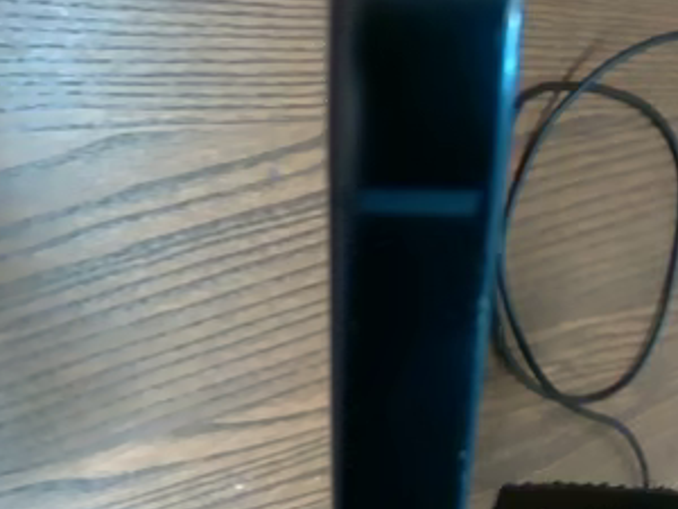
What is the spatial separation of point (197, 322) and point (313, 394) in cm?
6.9

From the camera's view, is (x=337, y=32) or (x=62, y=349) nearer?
(x=337, y=32)

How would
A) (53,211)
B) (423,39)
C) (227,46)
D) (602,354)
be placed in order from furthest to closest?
(602,354), (227,46), (53,211), (423,39)

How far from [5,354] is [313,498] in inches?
6.19

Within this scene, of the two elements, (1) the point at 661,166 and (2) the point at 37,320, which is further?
(1) the point at 661,166

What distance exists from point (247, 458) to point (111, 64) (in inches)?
6.71

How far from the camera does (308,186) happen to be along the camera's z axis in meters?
0.320

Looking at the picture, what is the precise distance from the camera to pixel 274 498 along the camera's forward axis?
1.087 ft

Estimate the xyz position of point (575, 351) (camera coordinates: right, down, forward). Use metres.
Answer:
(0.144, 0.059, 0.441)

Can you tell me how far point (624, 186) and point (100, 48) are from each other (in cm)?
31.6

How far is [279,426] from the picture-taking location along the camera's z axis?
12.90 inches

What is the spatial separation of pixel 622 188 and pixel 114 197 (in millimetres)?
307

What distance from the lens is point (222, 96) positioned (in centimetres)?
29.3

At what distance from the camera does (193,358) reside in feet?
0.984

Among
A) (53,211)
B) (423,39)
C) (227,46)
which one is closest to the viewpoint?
(423,39)

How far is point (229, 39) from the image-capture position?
292 mm

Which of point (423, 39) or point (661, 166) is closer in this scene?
point (423, 39)

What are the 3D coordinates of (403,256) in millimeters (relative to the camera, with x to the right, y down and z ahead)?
(4, 0, 49)

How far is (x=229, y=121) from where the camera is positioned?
0.296 meters

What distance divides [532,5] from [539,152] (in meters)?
0.075

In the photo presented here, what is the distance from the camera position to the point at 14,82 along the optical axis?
0.251 m

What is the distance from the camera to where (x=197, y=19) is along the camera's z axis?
0.930 ft

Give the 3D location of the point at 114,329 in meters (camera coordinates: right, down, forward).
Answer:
(-0.085, 0.029, 0.280)
